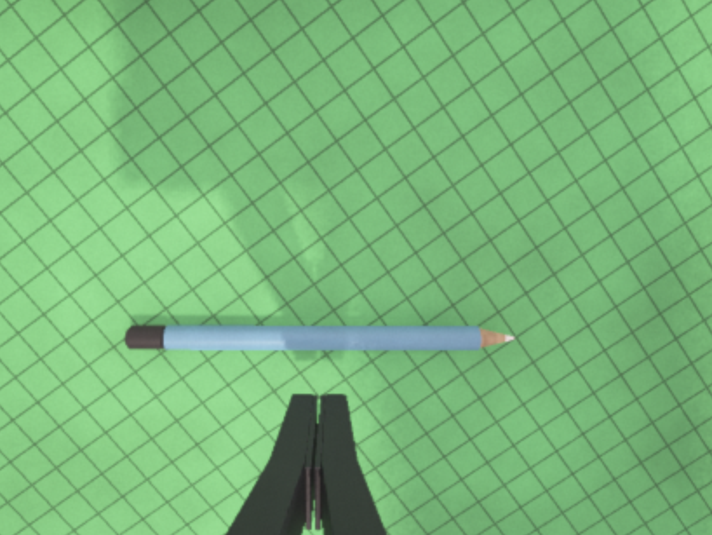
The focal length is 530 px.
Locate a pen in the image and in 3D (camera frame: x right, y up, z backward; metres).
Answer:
(310, 338), at (-0.013, -0.021, -0.154)

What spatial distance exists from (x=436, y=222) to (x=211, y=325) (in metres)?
0.074

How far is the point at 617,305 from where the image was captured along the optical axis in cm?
16.5

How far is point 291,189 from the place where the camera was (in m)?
0.151

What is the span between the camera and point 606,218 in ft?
0.520

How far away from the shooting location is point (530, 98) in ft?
0.490

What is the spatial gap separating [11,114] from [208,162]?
56 millimetres

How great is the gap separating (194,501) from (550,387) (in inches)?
4.71

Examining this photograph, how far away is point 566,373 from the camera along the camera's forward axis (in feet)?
0.555

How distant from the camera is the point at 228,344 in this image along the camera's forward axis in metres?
0.153

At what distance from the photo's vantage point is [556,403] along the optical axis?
171 mm

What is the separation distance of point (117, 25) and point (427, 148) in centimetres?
9.2

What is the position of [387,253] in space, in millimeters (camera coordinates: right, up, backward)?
(9, 4, -157)

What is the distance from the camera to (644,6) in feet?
0.477

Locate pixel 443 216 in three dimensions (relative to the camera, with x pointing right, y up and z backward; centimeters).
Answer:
(2.6, 1.5, -15.6)
